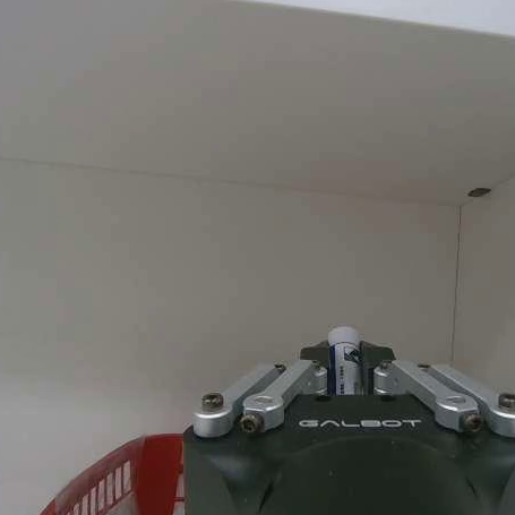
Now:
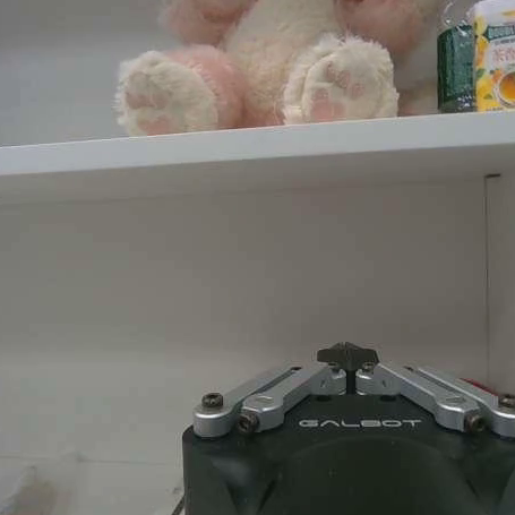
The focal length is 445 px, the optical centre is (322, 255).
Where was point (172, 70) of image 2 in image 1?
out of view
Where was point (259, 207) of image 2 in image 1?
[181, 197]
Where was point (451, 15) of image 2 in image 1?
out of view
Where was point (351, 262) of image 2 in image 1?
[290, 283]
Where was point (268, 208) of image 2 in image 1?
[192, 200]
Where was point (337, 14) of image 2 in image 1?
out of view
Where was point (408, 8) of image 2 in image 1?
out of view
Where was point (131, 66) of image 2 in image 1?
out of view
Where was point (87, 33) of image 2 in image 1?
out of view
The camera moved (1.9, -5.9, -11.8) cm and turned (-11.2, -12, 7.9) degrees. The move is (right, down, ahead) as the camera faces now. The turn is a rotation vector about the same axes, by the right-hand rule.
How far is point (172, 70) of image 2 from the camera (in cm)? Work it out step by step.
Match in image 1: out of view, so can't triangulate
Estimated depth ~ 27.3 cm
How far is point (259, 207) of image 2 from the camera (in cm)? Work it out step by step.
Match in image 1: (181, 197)
Lens distortion: small
Corrected for the turn = (181, 197) rotated by (11.2, 12, -7.9) degrees = (262, 124)
Parallax in y = 124 - 207 = -83 px
Pixels from centre = 124 - 255 = -131 px
Depth = (focal length * move down - pixels from centre * move ahead) / parallax = (445 * (-5.9) - (-131) * (-11.8)) / (-83) = (-2625.5 - 1545.8) / (-83) = -4171.3 / (-83) = 50.3 cm
